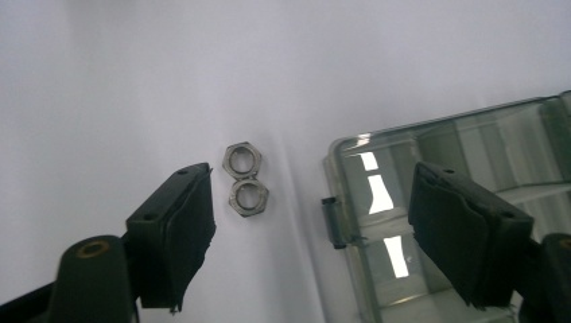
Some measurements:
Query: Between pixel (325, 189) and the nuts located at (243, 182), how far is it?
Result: ~5.0 cm
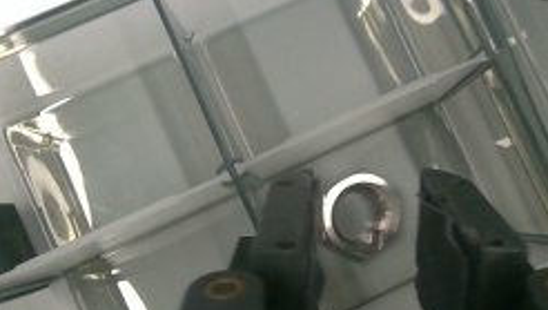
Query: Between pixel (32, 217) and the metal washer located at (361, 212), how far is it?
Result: ~9.7 cm
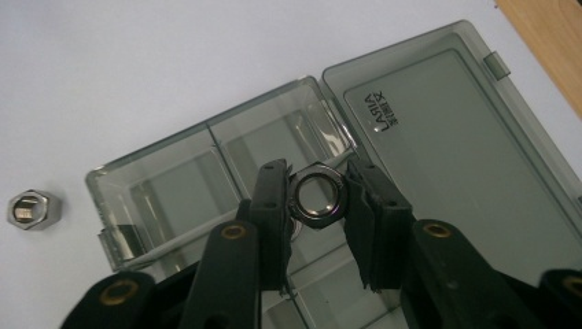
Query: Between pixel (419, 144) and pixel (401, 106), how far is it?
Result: ~2.8 cm
